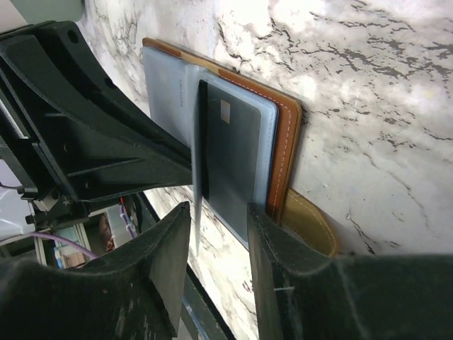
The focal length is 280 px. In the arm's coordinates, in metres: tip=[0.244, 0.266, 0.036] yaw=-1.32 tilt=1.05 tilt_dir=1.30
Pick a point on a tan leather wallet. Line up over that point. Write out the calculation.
Tan leather wallet: at (287, 207)
Spot straight below the gripper: (243, 199)
Offset right in the picture ~ 0.029 m
Offset up in the picture ~ 0.008 m, after correcting for the viewing angle (in raw pixels, the point is below the landing spot)
Picture right, in the arm's axes = (cos(yaw), sin(yaw)) = (cos(-1.32), sin(-1.32)) = (0.248, -0.969)
Picture up, in the arm's axes = (-sin(yaw), cos(yaw)) = (0.969, 0.248)
Move = offset right * picture right + offset up * picture up = 0.029 * (0.248, -0.969) + 0.008 * (0.969, 0.248) = (0.015, -0.026) m
Target = tip + move = (0.244, 0.266) + (0.015, -0.026) = (0.259, 0.240) m
Length of the move = sqrt(0.015**2 + (-0.026)**2) = 0.030 m
Lined up before moving (within 0.02 m)? 0.030 >= 0.02, so no
